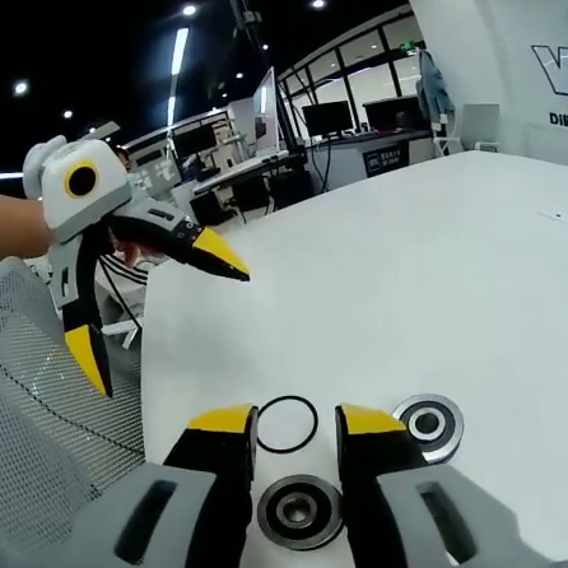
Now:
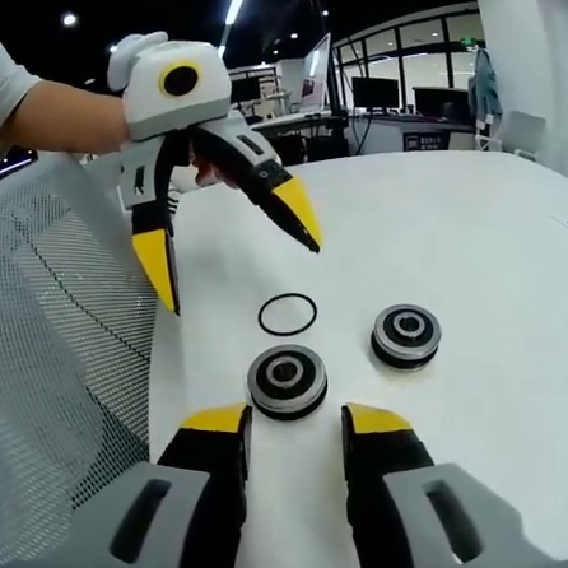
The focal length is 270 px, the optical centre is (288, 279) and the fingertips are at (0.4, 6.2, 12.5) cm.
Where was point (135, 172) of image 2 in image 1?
[61, 274]
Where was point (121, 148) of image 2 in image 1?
[49, 252]
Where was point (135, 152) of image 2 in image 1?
[60, 255]
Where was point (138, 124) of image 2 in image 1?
[57, 228]
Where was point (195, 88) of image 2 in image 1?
[96, 184]
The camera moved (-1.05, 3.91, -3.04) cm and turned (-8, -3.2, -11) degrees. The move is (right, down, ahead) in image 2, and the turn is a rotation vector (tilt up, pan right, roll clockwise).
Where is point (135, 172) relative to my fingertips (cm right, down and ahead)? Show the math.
In image 1: (61, 274)
Lens distortion: too large to triangulate
Depth by eye ≈ 14.8 cm
Right of the camera ≈ -10.1 cm
Down from the camera ≈ -7.1 cm
Offset = (right, down, depth) - fingertips = (-10.1, -7.1, 14.8) - (0.4, 6.2, 12.5) = (-10.5, -13.3, 2.3) cm
Between the fingers? no
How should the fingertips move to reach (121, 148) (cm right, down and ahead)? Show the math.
In image 1: (49, 252)
Lens distortion: too large to triangulate
Depth by eye ≈ 15.4 cm
Right of the camera ≈ -12.3 cm
Down from the camera ≈ -9.7 cm
Offset = (right, down, depth) - fingertips = (-12.3, -9.7, 15.4) - (0.4, 6.2, 12.5) = (-12.7, -15.9, 2.9) cm
Between the fingers? no
